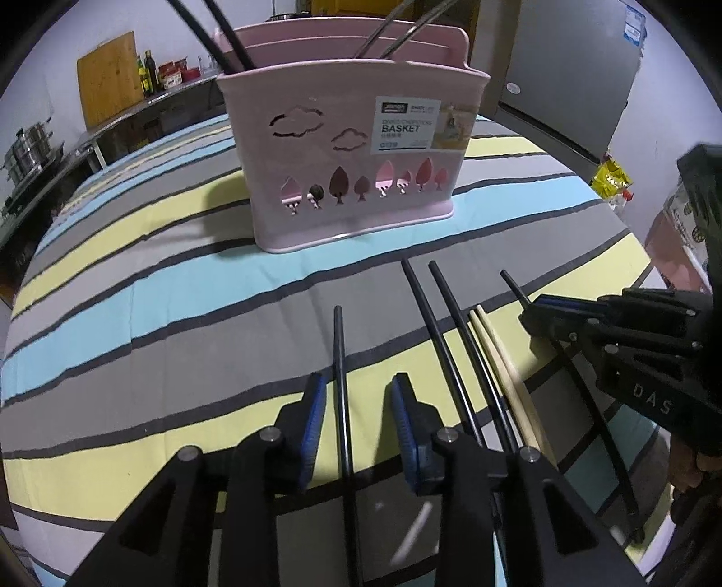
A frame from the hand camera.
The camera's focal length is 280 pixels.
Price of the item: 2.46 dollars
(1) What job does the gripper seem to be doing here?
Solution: Picking up and sorting chopsticks
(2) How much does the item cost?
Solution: The item costs 2.46 dollars.
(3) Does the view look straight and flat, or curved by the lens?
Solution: It looks curved, with wide-angle lens distortion and dark corners.
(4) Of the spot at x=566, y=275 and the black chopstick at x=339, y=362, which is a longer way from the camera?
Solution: spot at x=566, y=275
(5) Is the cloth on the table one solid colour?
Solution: No, it has stripes in several colours.
